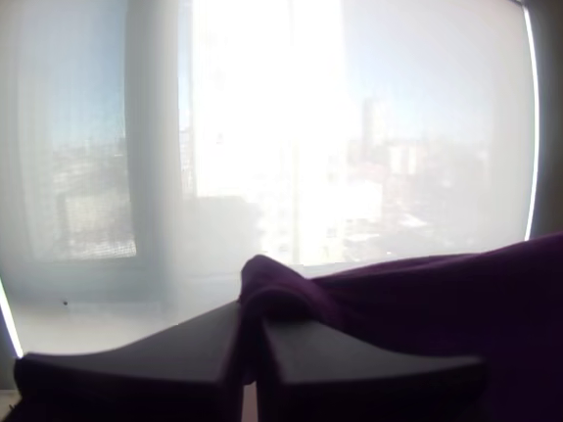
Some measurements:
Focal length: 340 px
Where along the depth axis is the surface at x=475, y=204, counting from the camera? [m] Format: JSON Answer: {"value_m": 1.011}
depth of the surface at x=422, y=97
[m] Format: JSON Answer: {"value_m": 0.912}
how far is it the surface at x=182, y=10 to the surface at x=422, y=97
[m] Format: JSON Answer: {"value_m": 0.720}
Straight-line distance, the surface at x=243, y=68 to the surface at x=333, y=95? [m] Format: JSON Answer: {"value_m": 0.249}
